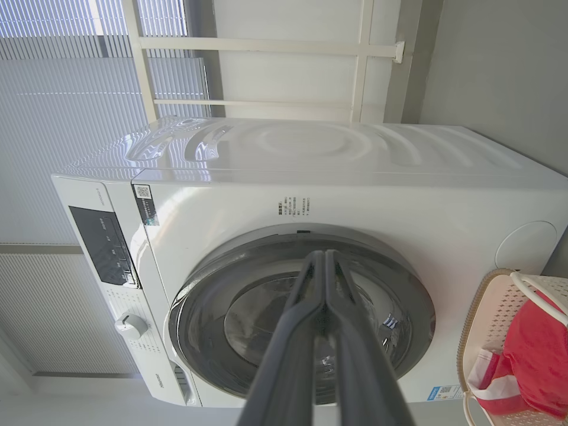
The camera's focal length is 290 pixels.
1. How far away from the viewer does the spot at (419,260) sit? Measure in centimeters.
roughly 43.1cm
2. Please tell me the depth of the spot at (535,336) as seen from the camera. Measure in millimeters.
roughly 344mm
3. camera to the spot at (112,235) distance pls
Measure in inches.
roughly 18.1in
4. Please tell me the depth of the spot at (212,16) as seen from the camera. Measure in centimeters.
roughly 96.2cm
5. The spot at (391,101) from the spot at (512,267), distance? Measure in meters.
roughly 0.741m
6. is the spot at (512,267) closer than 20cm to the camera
no
